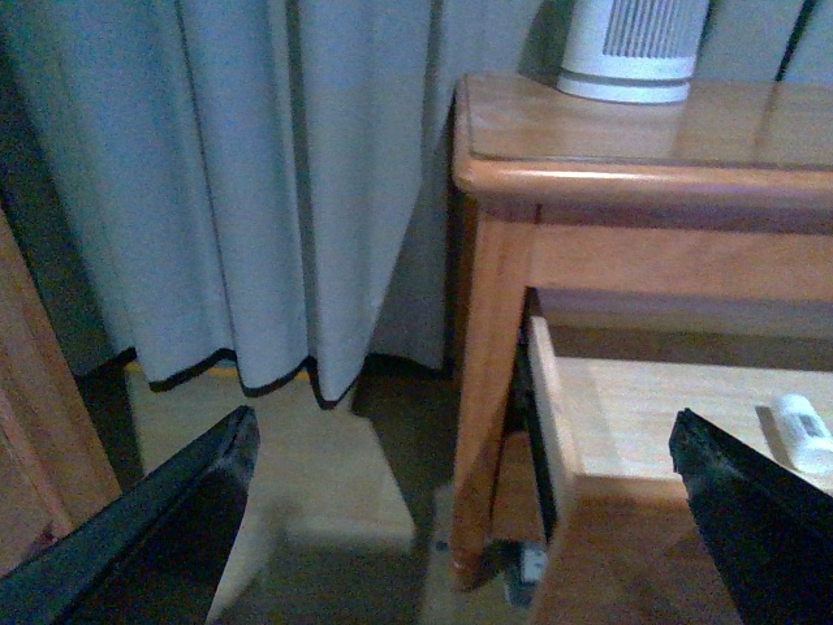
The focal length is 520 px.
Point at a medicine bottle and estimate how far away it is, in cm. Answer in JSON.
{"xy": [806, 434], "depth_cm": 29.6}
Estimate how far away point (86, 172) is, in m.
0.706
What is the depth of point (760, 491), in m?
0.078
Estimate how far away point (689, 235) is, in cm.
32.5
